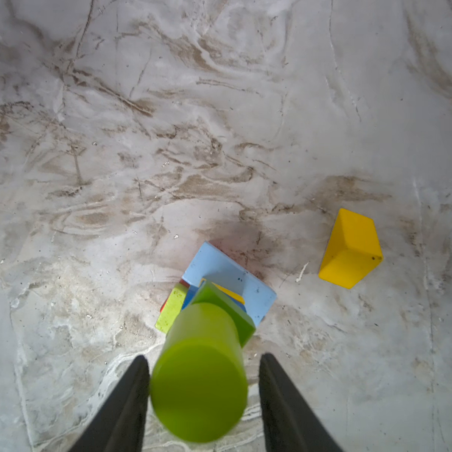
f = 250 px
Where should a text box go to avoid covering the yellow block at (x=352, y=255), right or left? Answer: left
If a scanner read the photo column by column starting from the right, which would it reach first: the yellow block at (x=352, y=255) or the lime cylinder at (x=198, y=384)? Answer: the yellow block
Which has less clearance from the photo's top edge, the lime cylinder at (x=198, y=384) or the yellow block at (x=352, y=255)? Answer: the yellow block
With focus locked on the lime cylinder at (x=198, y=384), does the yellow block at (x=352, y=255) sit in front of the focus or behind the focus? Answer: behind the focus
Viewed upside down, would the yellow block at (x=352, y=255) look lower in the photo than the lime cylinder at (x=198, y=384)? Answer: yes
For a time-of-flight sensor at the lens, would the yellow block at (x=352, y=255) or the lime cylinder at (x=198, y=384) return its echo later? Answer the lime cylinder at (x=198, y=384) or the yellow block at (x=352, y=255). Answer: the yellow block
